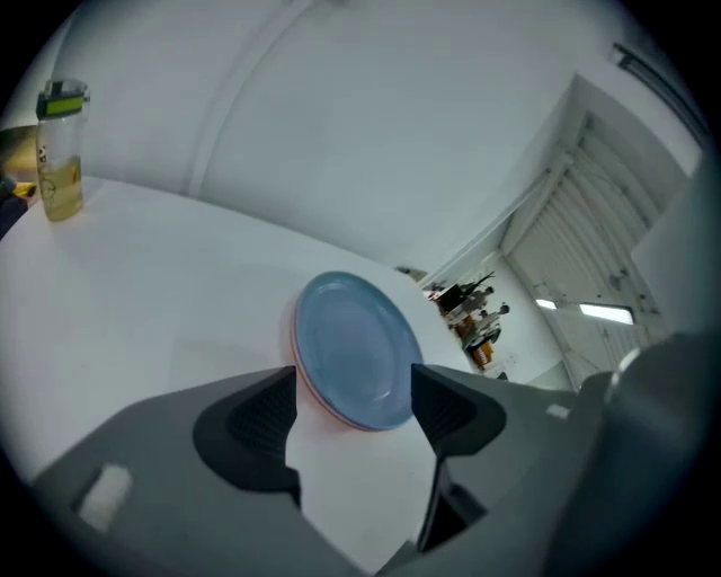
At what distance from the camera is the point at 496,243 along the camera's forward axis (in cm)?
311.9

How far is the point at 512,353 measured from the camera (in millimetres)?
3456

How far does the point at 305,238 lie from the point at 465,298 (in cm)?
329.0

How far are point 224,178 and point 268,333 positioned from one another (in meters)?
0.329

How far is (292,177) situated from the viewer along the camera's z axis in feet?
1.111

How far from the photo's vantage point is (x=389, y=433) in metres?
0.219

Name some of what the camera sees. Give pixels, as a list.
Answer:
- bottle (58, 152)

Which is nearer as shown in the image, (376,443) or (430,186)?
(376,443)

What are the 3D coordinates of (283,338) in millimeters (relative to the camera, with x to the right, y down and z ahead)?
(-102, 71, 216)

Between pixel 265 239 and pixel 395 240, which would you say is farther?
pixel 395 240

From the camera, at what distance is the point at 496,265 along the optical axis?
3841mm

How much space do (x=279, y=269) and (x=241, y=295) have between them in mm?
94

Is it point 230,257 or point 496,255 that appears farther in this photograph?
point 496,255

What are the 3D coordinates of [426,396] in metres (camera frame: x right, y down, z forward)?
(0.032, 0.051, 0.068)

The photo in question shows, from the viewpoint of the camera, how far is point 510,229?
2480 millimetres

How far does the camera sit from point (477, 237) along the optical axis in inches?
55.40

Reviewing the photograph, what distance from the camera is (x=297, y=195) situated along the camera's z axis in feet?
1.259

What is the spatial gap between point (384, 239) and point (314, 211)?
0.372m
